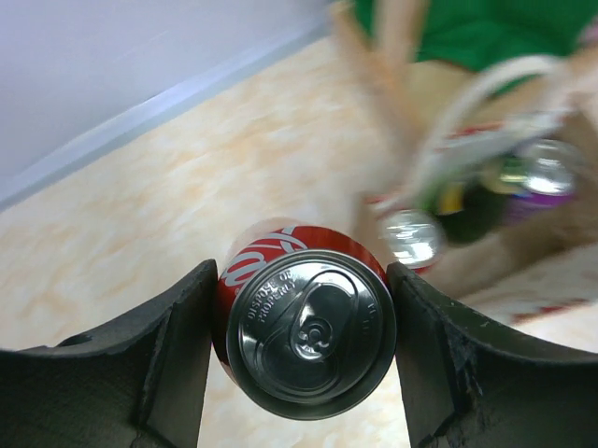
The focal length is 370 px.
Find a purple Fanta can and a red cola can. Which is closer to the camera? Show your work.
Purple Fanta can: at (548, 186), depth ≈ 32.6 cm
Red cola can: at (304, 331), depth ≈ 11.2 cm
Depths: 11.2 < 32.6
Answer: red cola can
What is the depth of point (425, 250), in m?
0.327
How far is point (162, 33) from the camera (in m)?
0.442
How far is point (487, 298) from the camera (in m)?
0.377
